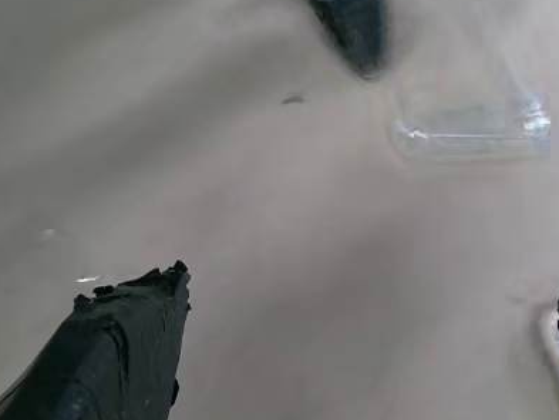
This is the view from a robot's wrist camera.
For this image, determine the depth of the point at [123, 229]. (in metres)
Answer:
Looks like 0.201 metres.
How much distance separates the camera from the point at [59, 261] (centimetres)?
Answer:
19.3 centimetres from the camera.
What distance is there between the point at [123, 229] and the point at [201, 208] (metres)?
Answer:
About 0.028 metres.
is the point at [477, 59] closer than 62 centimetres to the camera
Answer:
Yep.
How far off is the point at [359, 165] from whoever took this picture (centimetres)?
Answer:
21.8 centimetres from the camera.
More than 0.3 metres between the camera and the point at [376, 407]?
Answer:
Nope.
